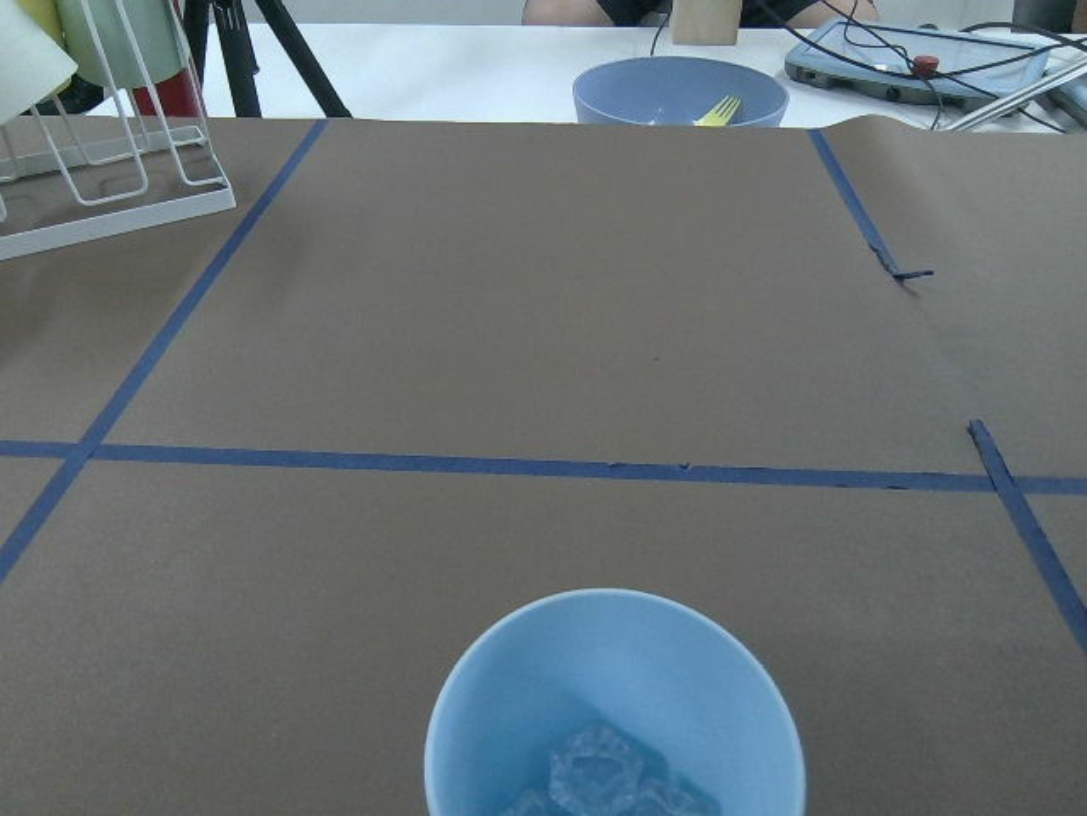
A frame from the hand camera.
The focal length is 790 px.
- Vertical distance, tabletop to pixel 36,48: 4.4 inches
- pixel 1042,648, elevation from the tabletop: 0.0 inches
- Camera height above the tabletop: 9.6 inches
